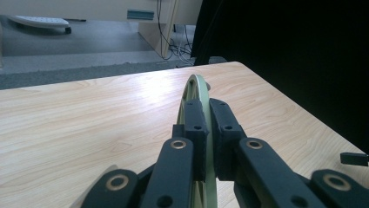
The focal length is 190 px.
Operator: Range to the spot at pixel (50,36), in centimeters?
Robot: 154.0 centimeters.
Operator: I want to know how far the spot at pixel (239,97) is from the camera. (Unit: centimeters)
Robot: 49.1 centimeters.
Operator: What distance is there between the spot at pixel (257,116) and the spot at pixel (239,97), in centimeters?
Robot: 7.1 centimeters.
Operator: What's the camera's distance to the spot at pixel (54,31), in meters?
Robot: 1.607 meters.
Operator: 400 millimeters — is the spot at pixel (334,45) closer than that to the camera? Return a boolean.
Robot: False
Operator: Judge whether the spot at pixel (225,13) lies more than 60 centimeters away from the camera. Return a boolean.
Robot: True
